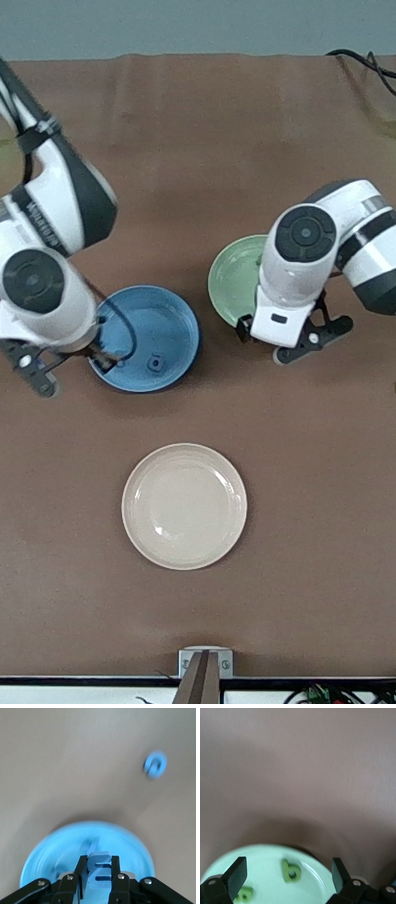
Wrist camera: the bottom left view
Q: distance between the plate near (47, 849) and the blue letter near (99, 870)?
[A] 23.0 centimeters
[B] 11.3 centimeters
[B]
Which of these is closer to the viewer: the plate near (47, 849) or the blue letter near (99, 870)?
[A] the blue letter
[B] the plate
[A]
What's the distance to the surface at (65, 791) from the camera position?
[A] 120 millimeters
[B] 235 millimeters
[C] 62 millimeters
[B]
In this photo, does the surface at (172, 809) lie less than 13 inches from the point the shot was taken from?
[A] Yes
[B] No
[A]
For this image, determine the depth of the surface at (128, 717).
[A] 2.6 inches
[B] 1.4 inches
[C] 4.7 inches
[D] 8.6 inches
[D]
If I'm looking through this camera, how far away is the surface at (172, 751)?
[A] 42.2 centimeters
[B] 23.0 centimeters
[B]
